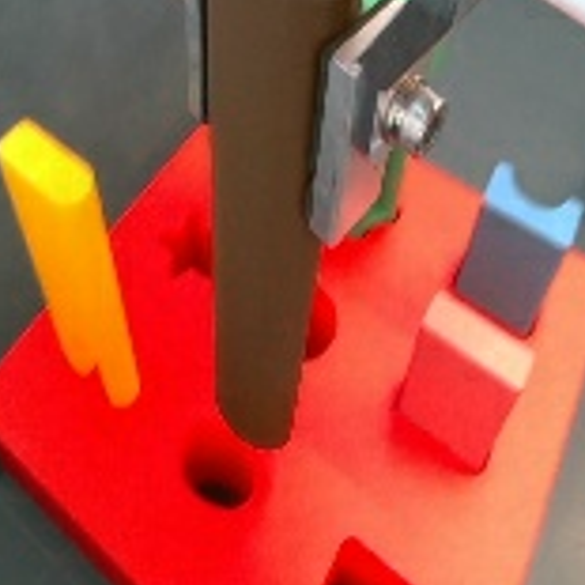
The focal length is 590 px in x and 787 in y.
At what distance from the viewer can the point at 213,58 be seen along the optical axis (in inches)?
5.10

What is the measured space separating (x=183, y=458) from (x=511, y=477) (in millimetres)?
143

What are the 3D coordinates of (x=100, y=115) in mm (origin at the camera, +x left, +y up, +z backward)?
(114, 79, -339)

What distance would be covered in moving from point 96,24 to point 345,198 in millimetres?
269

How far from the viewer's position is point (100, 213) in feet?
0.654

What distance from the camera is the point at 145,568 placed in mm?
234

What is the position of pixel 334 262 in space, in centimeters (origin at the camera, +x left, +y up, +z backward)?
(-2.1, 1.2, -31.1)

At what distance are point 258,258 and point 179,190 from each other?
184mm

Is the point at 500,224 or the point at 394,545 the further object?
the point at 500,224

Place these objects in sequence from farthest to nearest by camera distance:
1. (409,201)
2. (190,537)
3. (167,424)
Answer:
(409,201) > (167,424) > (190,537)

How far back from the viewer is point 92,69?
1.105ft

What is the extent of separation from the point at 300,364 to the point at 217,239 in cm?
4.8

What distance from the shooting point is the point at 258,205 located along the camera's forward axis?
0.145 m

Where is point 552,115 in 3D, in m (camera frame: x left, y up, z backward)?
(-0.193, 0.099, -0.452)

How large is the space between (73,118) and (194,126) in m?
0.082

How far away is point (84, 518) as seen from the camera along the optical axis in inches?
9.51

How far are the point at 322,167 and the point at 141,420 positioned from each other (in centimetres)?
16.8

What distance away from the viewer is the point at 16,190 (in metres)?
0.200

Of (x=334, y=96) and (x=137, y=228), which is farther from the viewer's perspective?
(x=137, y=228)

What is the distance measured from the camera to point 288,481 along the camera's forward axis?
0.255 metres

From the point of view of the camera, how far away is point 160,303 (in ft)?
0.959

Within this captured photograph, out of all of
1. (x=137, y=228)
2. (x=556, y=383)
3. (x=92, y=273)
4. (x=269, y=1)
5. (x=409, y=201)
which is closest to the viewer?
(x=269, y=1)

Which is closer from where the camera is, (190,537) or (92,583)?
(190,537)
